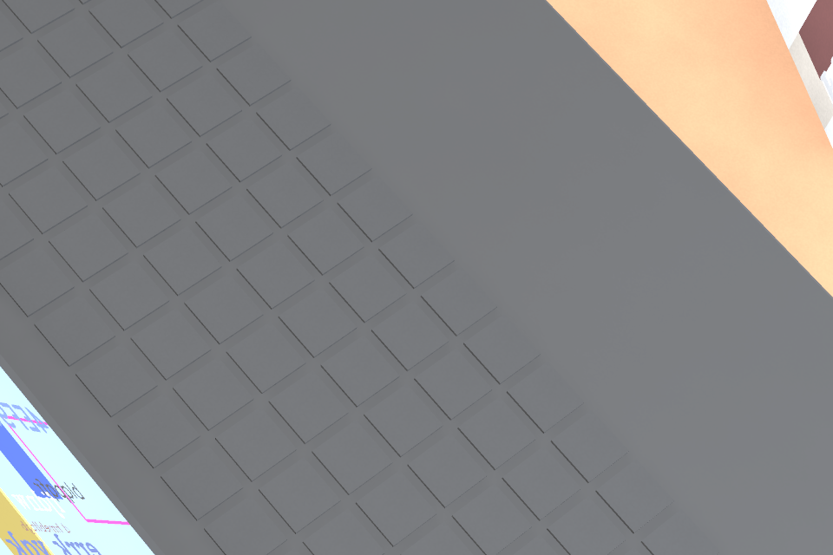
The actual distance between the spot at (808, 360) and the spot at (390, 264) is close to 12.7 centimeters.
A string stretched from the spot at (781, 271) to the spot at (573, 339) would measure 7.1 centimeters.
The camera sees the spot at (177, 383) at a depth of 61.7 centimeters.
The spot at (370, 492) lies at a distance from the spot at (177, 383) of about 6.2 centimeters.
